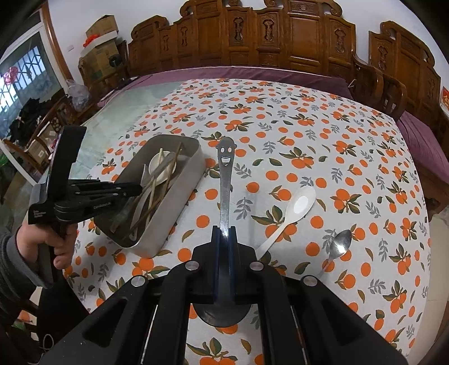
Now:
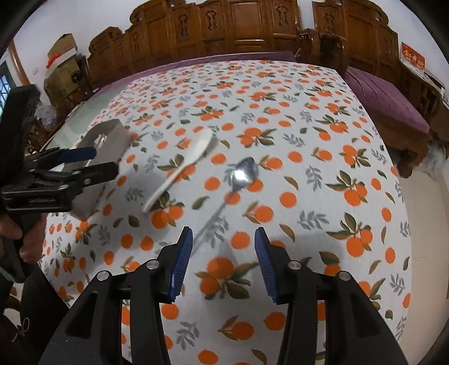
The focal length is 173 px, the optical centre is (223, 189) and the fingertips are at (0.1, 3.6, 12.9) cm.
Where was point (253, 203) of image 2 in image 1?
[343, 272]
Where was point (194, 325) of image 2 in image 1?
out of view
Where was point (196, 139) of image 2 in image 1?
[293, 191]
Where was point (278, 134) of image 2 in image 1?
[362, 201]
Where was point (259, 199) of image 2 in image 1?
[348, 268]
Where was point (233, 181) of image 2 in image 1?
[332, 250]
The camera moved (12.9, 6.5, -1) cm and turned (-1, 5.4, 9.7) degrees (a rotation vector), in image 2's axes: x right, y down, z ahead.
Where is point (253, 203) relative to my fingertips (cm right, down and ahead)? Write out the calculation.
In image 1: (343, 272)
Lens distortion: too large to triangulate
Estimated depth ≈ 20.1 cm
Right of the camera = (x - centre x) × depth / focal length = (253 - 223) × 20.1 / 173 = 3.5 cm
Down from the camera = (y - centre y) × depth / focal length = (203 - 189) × 20.1 / 173 = 1.6 cm
From the fingertips = (right, down, depth) - fingertips = (3.5, 1.6, 20.1) - (0.1, 3.6, 12.9) = (3.4, -2.0, 7.2) cm
Between the fingers? no
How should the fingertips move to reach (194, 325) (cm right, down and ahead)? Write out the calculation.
In image 1: out of view, so can't triangulate
Estimated depth ≈ 13.6 cm
Right of the camera ≈ -3.0 cm
Down from the camera ≈ 14.1 cm
From the fingertips = (right, down, depth) - fingertips = (-3.0, 14.1, 13.6) - (0.1, 3.6, 12.9) = (-3.1, 10.5, 0.7) cm
Between the fingers? no
